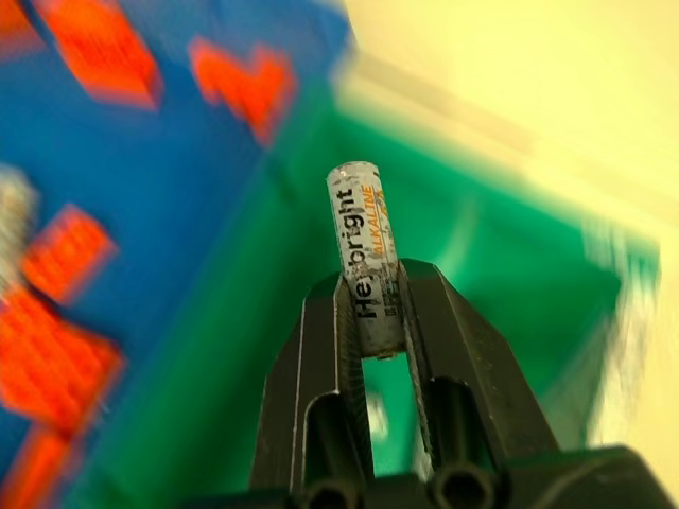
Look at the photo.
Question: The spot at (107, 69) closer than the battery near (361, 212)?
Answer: No.

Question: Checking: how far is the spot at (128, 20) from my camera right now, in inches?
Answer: 7.6 in.

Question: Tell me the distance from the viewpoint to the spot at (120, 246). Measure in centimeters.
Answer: 17.9 cm.

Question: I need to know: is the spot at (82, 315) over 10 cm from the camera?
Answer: Yes.

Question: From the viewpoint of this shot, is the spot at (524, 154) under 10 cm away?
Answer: No.

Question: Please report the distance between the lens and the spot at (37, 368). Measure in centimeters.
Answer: 15.6 cm.

